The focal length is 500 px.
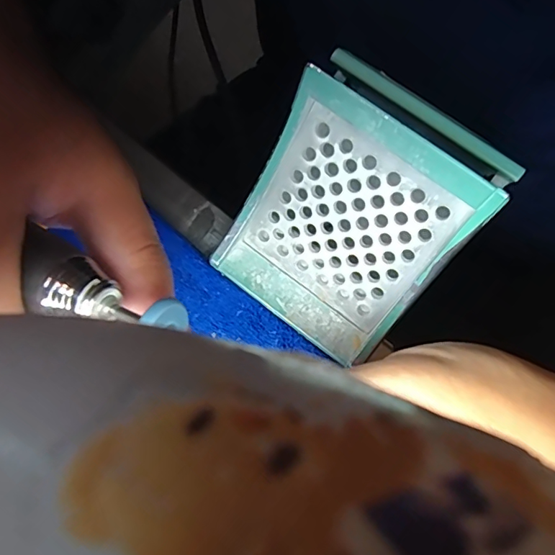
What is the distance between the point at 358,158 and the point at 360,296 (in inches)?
2.12

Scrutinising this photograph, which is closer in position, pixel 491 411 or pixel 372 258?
pixel 491 411

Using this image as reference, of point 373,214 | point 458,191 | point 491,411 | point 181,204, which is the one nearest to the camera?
point 491,411

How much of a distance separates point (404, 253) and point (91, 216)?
0.350 feet

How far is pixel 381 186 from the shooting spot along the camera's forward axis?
17.3 cm

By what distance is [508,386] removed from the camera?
0.406ft

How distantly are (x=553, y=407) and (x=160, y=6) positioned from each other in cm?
30.0

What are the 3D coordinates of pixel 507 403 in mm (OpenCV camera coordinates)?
(56, 30, 120)

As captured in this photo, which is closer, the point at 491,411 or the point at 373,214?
the point at 491,411

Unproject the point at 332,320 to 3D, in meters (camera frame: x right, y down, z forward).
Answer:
(0.022, 0.017, 0.200)

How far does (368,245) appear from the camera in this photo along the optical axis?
0.605 feet

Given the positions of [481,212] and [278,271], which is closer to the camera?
[481,212]

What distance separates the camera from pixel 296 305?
0.201 meters

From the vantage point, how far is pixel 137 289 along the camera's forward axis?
0.420 ft

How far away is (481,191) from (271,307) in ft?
0.295

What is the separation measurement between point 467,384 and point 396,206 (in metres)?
0.073

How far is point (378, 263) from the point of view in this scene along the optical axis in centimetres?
18.6

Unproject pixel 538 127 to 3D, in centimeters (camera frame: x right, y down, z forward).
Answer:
(12.0, -6.9, 23.0)

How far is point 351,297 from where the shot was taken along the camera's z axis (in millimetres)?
197

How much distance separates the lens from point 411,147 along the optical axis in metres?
0.154

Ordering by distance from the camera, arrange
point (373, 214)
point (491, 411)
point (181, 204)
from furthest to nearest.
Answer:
point (181, 204)
point (373, 214)
point (491, 411)

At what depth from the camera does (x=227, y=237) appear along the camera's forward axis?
0.200 metres

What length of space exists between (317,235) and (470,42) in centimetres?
13.5
